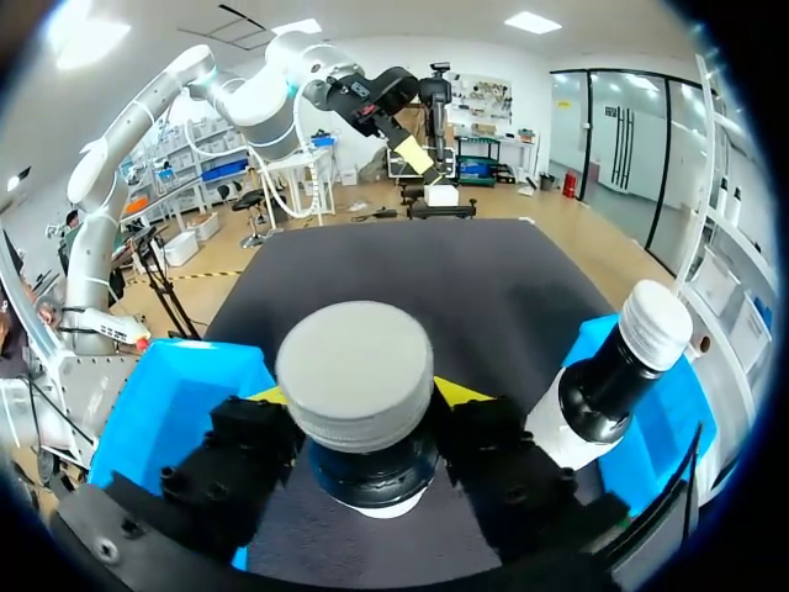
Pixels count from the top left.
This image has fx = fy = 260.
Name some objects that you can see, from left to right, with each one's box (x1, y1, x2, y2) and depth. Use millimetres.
white storage bin: [164, 231, 198, 266]; 2112 mm
white storage bin: [189, 212, 221, 243]; 2466 mm
white box: [208, 138, 227, 154]; 3143 mm
white box: [224, 133, 243, 149]; 3134 mm
black stool: [232, 190, 265, 248]; 2169 mm
white box: [340, 169, 358, 186]; 3683 mm
black tripod: [401, 62, 477, 220]; 1798 mm
white box: [424, 185, 459, 207]; 2286 mm
red fire extinguisher: [562, 171, 577, 199]; 3098 mm

